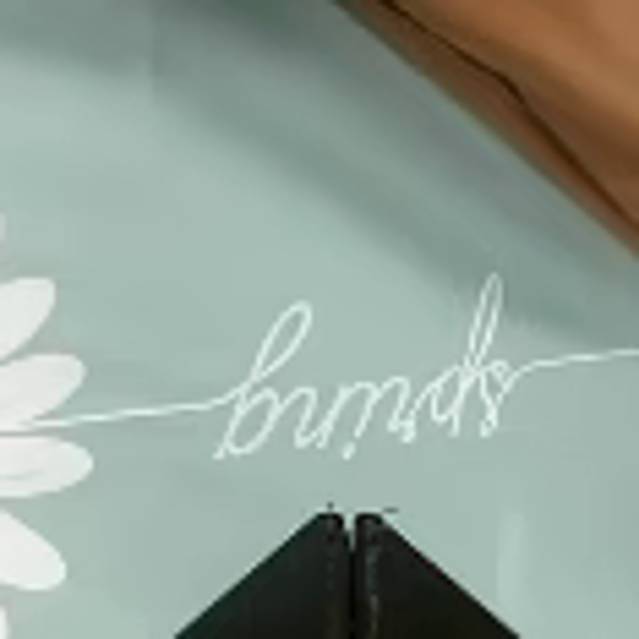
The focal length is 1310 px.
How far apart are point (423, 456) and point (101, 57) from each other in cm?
13.4

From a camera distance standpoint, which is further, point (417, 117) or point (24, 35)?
point (417, 117)

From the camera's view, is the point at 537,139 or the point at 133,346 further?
the point at 537,139

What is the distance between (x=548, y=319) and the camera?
378mm

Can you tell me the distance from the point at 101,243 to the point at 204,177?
0.031 m

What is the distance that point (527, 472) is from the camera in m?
0.375

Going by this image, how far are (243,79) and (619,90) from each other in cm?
11.2

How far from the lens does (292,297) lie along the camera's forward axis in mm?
330

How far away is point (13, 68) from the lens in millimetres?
289

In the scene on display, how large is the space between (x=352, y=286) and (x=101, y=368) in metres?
0.072

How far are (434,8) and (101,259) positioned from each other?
11.3 centimetres

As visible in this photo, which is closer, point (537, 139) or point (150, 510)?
point (150, 510)

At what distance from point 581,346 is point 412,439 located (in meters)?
0.067

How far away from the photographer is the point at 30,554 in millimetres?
293

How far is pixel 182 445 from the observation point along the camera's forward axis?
1.030 feet

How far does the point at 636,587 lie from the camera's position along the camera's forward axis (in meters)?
0.402

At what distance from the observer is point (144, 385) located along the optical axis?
0.308m

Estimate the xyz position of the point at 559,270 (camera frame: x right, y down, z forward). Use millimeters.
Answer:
(70, -14, 380)

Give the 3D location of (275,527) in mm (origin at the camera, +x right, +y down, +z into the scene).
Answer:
(-11, 52, 329)

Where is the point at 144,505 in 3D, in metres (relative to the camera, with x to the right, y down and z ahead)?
(-0.041, 0.044, 0.309)

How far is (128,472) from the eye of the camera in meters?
0.306
